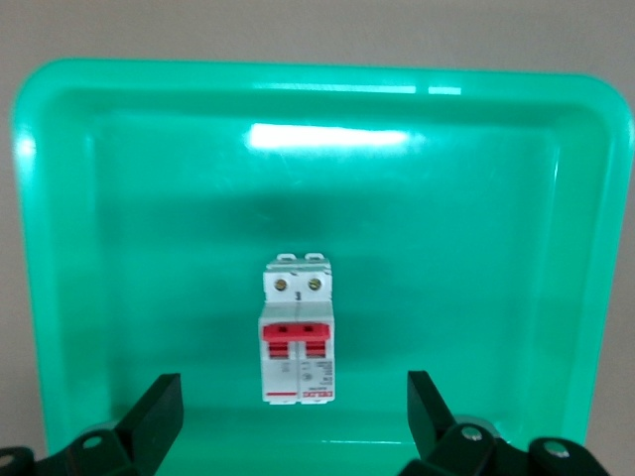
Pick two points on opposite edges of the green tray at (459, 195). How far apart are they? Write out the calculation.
Real span ≈ 32.6 cm
Edge pixels: (29, 264), (610, 279)
Span in pixels = √((610 − 29)² + (279 − 264)²) = 581 px
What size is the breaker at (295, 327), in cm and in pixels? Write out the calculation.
Real span ≈ 8.2 cm
Edge pixels: (294, 256), (298, 401)
Span in pixels = √((298 − 294)² + (401 − 256)²) = 145 px
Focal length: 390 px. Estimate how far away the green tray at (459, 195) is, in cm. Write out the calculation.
Distance from the camera = focal length × real span ÷ span in pixels = 390 × 32.6 ÷ 581 = 21.9 cm
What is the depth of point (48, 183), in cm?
21.1
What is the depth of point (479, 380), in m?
0.258
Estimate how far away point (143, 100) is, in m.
0.210
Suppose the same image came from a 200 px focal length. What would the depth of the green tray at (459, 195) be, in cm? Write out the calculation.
Distance from the camera = focal length × real span ÷ span in pixels = 200 × 32.6 ÷ 581 = 11.2 cm
